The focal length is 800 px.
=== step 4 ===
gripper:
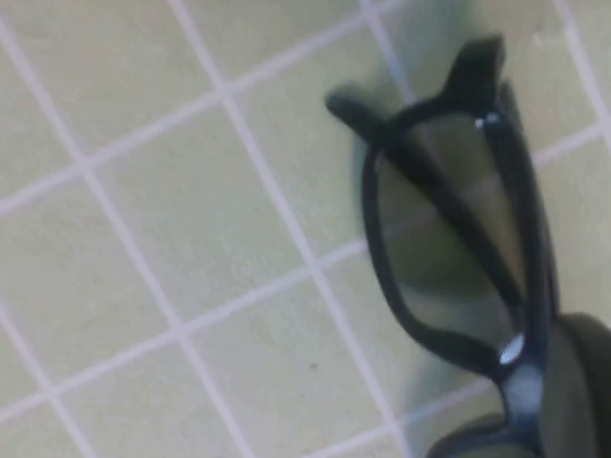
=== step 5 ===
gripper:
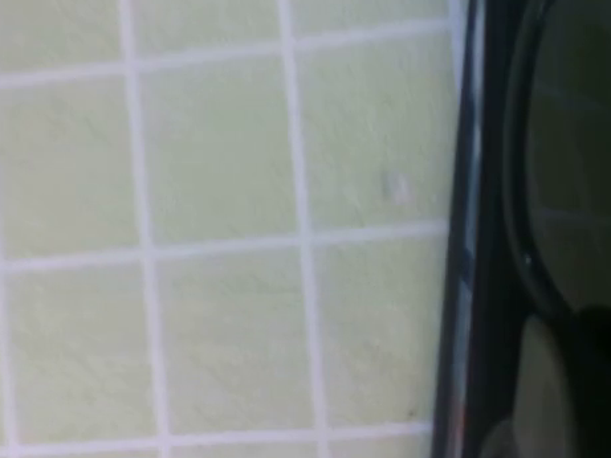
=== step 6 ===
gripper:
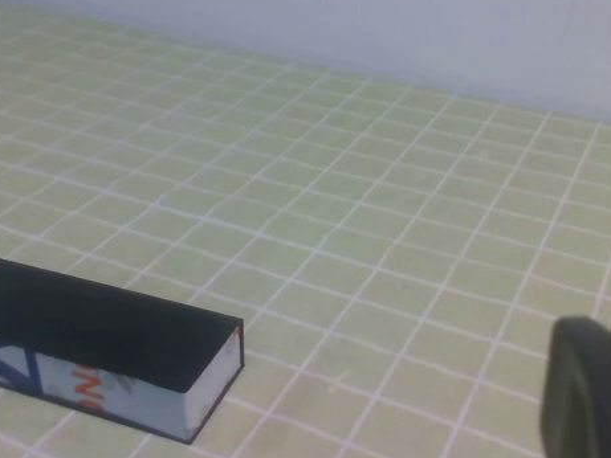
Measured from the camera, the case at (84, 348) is 0.438 m away.
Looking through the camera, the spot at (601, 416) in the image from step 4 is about 0.086 m away.
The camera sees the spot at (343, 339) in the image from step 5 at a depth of 0.222 m.
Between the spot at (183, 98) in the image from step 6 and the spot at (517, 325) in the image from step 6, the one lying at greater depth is the spot at (183, 98) in the image from step 6.
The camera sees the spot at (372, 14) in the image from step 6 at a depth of 0.852 m.
